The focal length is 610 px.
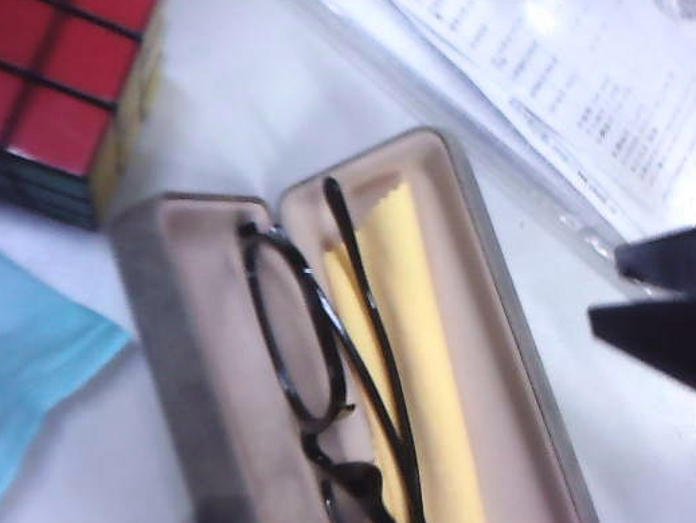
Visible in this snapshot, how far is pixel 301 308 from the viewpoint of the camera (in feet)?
0.612

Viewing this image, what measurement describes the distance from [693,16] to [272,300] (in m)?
0.229

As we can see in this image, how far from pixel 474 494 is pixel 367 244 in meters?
0.082

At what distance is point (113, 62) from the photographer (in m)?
0.144

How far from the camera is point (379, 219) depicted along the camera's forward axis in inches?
7.40

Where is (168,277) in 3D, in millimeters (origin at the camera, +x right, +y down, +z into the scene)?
(-42, 4, 142)

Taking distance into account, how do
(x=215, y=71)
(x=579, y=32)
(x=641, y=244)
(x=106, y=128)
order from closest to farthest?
(x=106, y=128), (x=641, y=244), (x=215, y=71), (x=579, y=32)

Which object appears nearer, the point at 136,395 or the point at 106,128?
the point at 106,128

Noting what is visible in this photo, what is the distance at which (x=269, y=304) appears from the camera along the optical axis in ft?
0.598

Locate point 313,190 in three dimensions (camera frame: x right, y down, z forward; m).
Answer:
(-0.011, -0.023, 0.201)

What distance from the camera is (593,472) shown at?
23.6 centimetres

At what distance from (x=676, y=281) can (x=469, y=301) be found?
5.5 centimetres

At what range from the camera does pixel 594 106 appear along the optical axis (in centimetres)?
24.8

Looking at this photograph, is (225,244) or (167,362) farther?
(225,244)

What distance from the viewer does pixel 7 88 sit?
5.34 inches

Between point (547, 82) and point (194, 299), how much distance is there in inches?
6.67

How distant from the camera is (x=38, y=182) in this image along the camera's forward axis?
151 mm
